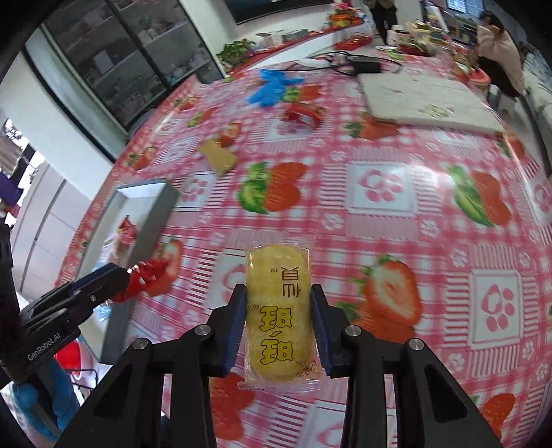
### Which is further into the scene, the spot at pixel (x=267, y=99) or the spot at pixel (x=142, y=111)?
spot at pixel (x=142, y=111)

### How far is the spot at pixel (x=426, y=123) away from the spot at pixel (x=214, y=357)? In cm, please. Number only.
34.3

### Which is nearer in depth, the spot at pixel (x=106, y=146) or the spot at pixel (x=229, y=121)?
spot at pixel (x=229, y=121)

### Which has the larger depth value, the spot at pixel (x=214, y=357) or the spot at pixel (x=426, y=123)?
spot at pixel (x=426, y=123)

